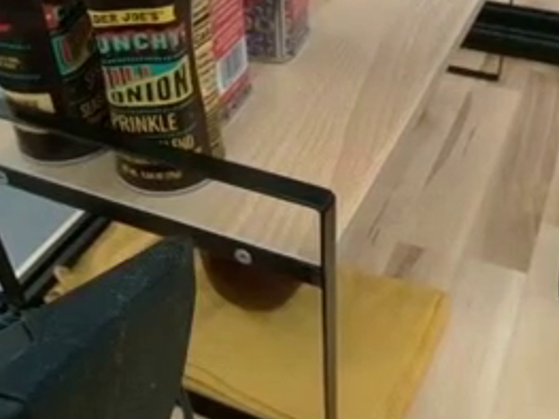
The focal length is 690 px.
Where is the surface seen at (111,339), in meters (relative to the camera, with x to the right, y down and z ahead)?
(-0.018, 0.014, 0.076)

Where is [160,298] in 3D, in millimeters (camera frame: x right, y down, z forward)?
(-15, 11, 90)

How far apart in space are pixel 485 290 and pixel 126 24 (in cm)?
29.4

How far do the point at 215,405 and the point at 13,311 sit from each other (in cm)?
13.4

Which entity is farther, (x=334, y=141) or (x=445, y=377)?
(x=445, y=377)

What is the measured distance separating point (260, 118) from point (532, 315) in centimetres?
21.7

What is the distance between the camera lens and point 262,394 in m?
0.387

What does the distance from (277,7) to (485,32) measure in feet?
1.255

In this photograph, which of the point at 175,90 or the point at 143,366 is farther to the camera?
the point at 175,90

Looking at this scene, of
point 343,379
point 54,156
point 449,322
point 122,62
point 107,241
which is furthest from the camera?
point 107,241

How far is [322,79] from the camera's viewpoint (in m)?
0.367

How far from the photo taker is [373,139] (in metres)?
0.326

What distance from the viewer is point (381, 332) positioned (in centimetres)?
41.3

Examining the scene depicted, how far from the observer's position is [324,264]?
0.267 metres

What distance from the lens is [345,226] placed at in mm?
282

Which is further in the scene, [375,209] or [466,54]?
[466,54]

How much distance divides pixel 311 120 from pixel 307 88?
30mm

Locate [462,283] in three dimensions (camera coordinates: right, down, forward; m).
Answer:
(0.119, 0.048, 0.448)

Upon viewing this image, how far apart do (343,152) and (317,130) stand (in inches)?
0.83

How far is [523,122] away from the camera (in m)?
0.575

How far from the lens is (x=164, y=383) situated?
0.311ft

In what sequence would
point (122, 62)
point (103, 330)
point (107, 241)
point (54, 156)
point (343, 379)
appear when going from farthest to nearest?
point (107, 241) → point (343, 379) → point (54, 156) → point (122, 62) → point (103, 330)

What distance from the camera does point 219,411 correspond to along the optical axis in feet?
1.274
